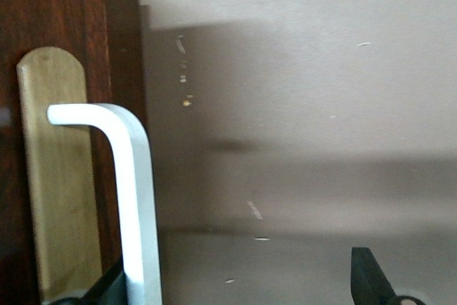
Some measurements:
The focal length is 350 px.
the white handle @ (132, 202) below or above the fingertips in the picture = above
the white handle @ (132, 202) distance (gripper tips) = 6.9 cm
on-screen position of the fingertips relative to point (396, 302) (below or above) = above
